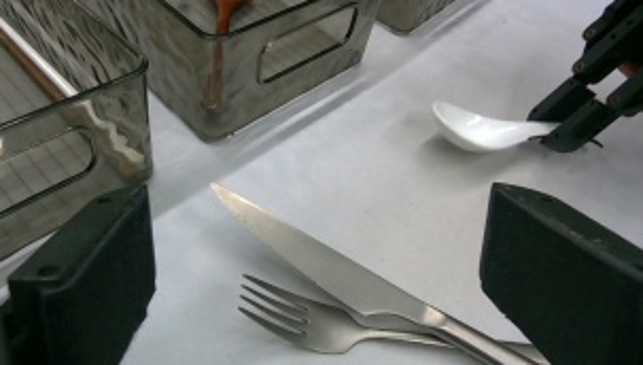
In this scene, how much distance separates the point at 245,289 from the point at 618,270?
0.167 metres

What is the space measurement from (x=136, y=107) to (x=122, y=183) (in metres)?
0.048

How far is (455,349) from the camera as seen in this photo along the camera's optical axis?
22.6cm

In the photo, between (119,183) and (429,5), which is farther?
(429,5)

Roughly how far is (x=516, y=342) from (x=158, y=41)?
0.245m

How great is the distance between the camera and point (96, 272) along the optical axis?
68mm

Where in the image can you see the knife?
(332, 274)

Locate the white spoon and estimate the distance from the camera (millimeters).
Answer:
(480,126), 302 millimeters

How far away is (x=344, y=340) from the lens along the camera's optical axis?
0.708ft

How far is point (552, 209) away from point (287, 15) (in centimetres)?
18.8

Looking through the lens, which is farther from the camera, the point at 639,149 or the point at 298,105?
the point at 639,149

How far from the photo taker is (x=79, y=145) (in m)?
0.249

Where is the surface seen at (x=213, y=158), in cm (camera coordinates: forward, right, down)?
(26.7, -6.4, -1.4)

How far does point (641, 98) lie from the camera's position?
10.82 inches

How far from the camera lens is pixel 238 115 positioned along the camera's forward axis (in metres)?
0.269

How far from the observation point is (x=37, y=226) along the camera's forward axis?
0.660ft

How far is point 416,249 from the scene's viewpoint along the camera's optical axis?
0.257 m

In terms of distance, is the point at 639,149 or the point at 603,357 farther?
the point at 639,149

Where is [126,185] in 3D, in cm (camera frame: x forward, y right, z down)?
(23.5, -10.3, 0.2)
